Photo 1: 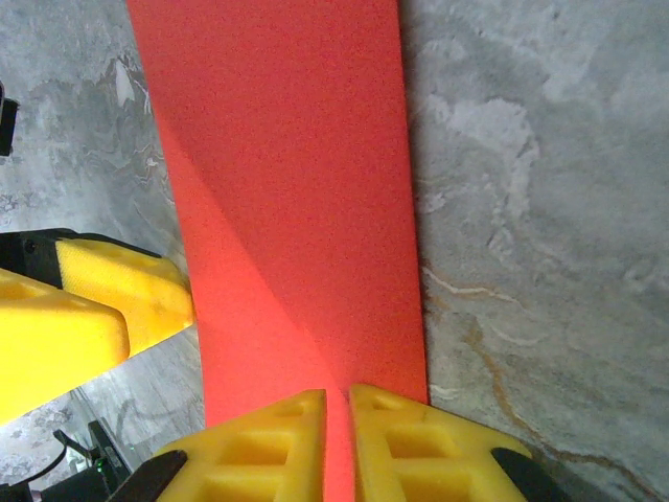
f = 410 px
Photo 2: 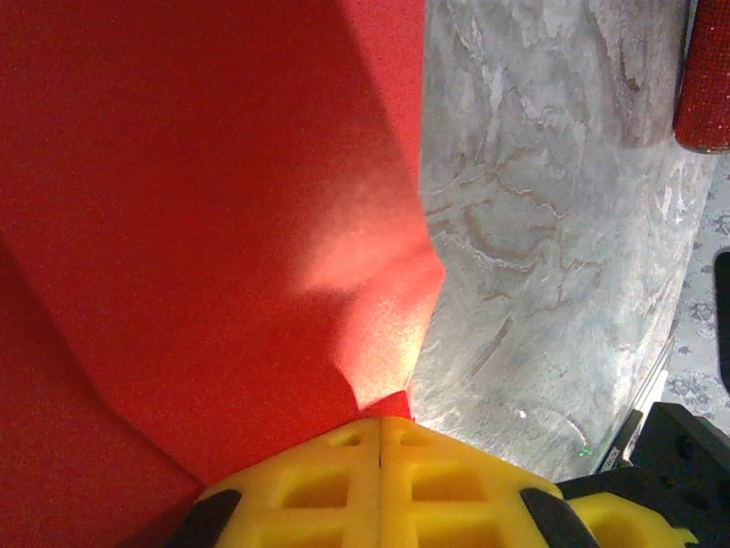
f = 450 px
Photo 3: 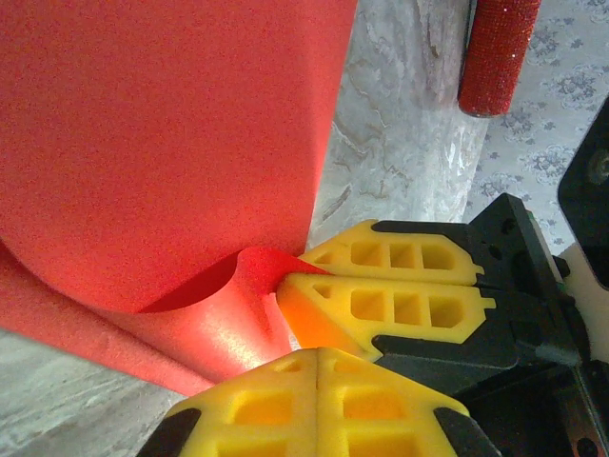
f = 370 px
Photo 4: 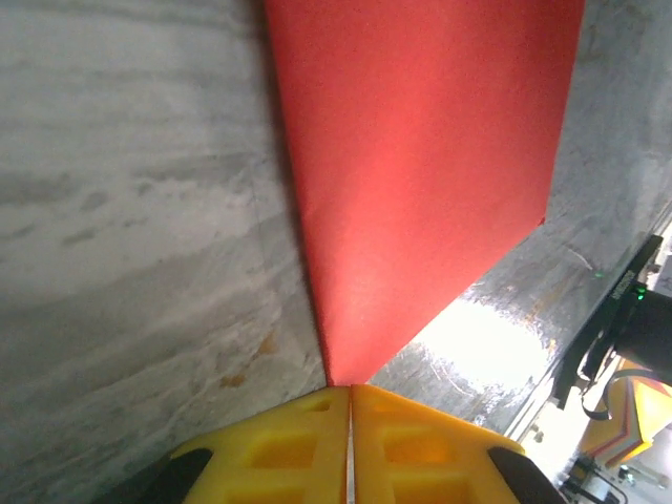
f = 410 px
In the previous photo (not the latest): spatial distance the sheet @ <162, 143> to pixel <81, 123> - 1.6 centimeters
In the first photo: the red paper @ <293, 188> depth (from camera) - 9.4 centimeters
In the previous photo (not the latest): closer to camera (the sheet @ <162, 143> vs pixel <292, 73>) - the sheet @ <162, 143>
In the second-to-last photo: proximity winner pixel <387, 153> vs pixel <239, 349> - pixel <239, 349>
